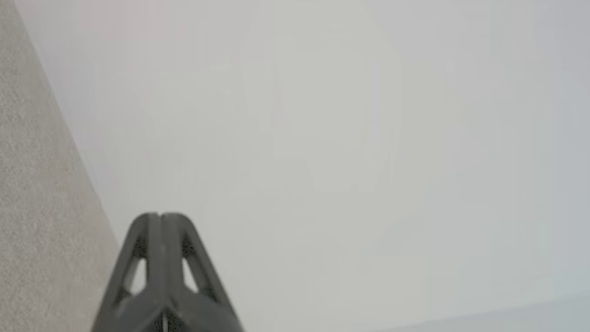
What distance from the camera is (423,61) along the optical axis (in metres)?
0.58

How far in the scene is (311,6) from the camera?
0.54 metres

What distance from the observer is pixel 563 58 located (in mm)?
590

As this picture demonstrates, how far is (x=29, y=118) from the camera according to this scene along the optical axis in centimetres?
29.5

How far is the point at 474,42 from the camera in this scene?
0.57 m

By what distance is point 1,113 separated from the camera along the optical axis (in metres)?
0.26

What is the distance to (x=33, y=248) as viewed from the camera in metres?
0.26

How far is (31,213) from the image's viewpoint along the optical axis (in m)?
0.27

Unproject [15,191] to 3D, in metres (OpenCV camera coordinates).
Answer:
(-0.157, 0.015, 0.257)

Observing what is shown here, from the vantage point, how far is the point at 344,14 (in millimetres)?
544

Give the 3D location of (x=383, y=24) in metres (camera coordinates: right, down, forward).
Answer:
(0.090, -0.149, 0.555)
